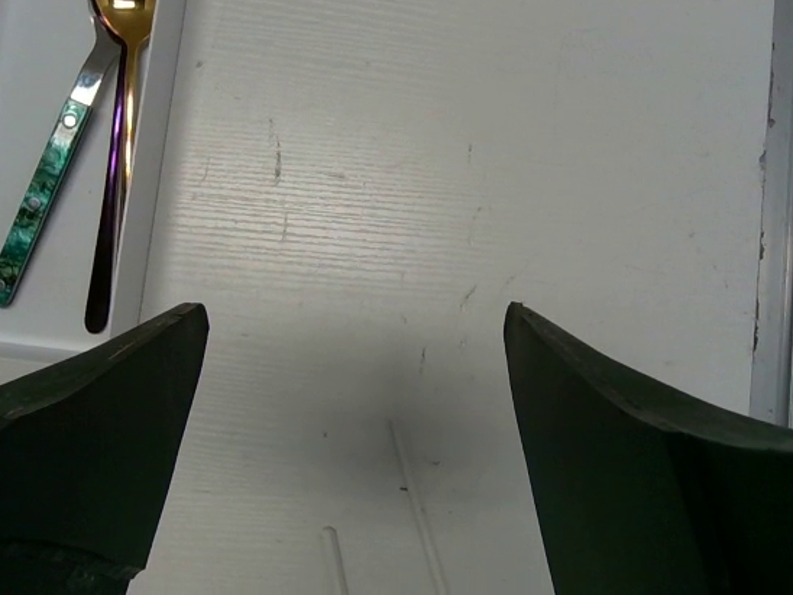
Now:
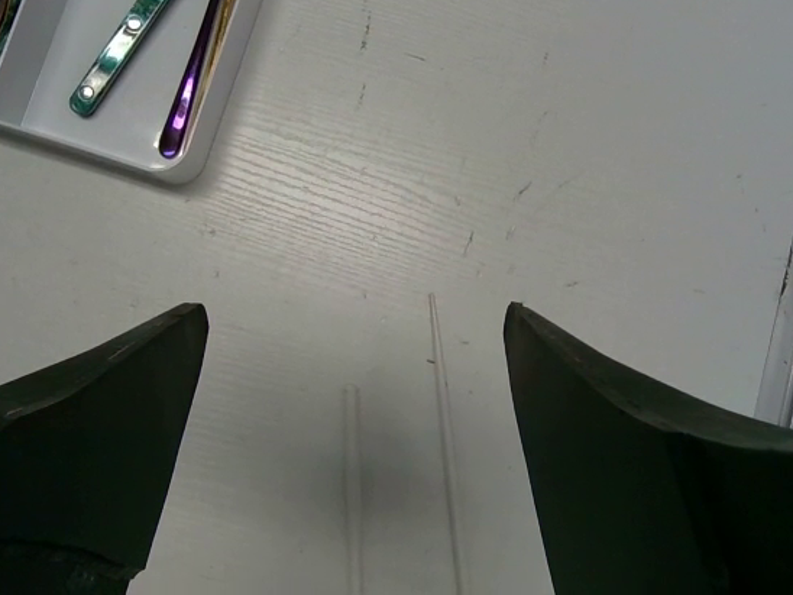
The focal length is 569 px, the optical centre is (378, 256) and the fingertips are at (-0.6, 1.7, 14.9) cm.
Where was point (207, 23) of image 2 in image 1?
[110, 187]
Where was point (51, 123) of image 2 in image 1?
out of view
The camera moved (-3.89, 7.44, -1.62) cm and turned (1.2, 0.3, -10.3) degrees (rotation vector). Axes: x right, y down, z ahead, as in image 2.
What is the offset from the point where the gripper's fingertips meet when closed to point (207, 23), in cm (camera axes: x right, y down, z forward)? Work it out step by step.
Match in image 1: (110, 187)
Lens distortion: small
With the camera's turn undone = (110, 187) rotated by (-1.2, -0.3, 10.3) degrees = (123, 152)
Shift in y = 152 - 23 = 129 px
Pixels from centre = 152 - 256 = -104 px
Depth = (focal length * move down - pixels from centre * move ahead) / shift = (569 * 7.44 - (-104) * (-1.62)) / 129 = (4233.36 - 168.48) / 129 = 4064.88 / 129 = 31.5 cm
Right of the camera = (x - centre x) * depth / focal length = (207 - 378) * 31.5 / 569 = -9.5 cm
Down from the camera = (y - centre y) * depth / focal length = (23 - 256) * 31.5 / 569 = -12.9 cm
Offset = (right, down, depth) - fingertips = (-9.5, -12.9, 31.5) - (-0.6, 1.7, 14.9) = (-8.9, -14.6, 16.6) cm
Is that point where the fingertips would close? no
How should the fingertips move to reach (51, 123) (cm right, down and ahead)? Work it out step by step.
Match in image 1: out of view, so can't triangulate
Depth by eye ~ 30.8 cm
Right of the camera ~ -17.9 cm
Down from the camera ~ -7.3 cm
Offset = (right, down, depth) - fingertips = (-17.9, -7.3, 30.8) - (-0.6, 1.7, 14.9) = (-17.3, -9.0, 15.9) cm
Is that point where the fingertips would close? no
